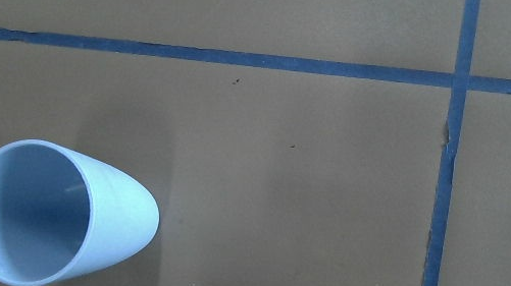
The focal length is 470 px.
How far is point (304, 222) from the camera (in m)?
0.335
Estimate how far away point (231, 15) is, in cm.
35.0
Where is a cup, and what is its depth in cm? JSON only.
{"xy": [60, 215], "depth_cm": 32.1}
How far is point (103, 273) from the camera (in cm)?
35.3
